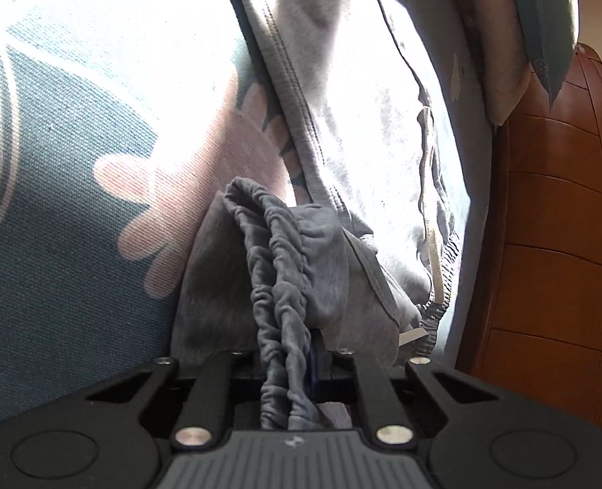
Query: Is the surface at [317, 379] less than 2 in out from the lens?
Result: no
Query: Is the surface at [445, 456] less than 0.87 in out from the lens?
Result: no
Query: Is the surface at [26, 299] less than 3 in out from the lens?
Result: no
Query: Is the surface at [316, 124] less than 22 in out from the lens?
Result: yes
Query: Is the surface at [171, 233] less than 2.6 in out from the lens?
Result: no
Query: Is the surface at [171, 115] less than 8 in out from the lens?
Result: yes
